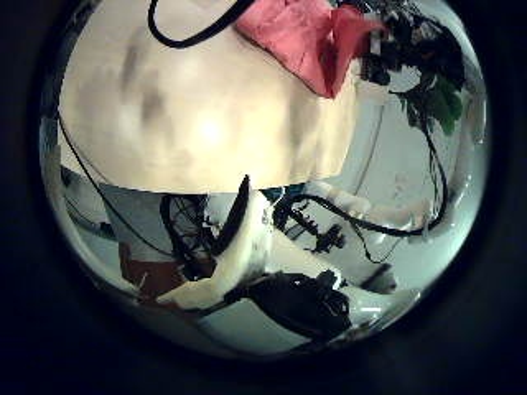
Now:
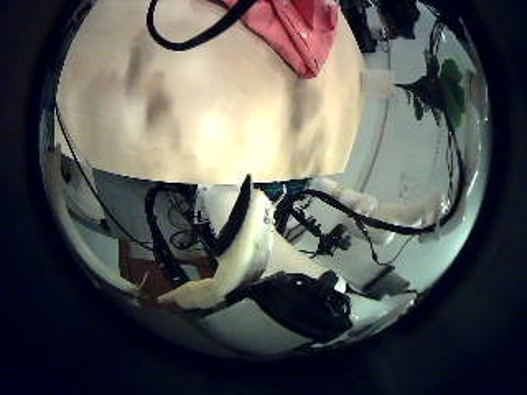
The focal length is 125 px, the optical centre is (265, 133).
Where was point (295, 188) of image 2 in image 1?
[293, 191]
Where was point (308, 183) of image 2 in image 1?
[305, 188]
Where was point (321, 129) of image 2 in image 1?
[318, 132]
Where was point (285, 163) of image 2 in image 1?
[283, 166]
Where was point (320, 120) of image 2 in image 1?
[316, 124]
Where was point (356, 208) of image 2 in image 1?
[350, 211]
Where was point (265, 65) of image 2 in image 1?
[265, 72]
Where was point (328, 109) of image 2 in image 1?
[324, 113]
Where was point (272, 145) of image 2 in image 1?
[271, 149]
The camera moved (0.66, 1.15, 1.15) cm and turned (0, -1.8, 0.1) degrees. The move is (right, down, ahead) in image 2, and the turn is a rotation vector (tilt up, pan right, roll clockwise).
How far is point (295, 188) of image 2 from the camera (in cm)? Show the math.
Same point in image 1: (293, 191)
Lens distortion: small
Without the rotation = (293, 191) rotated by (0, 1.8, -0.1) degrees = (297, 191)
Shift in y = 191 - 188 = 3 px, too small to triangulate
Estimated depth ≈ 50.9 cm
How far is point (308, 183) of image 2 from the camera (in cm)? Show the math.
Same point in image 1: (305, 188)
Lens distortion: small
Without the rotation = (305, 188) rotated by (0, 1.8, -0.1) degrees = (309, 189)
Shift in y = 189 - 183 = 6 px, too small to triangulate
Estimated depth ≈ 53.9 cm
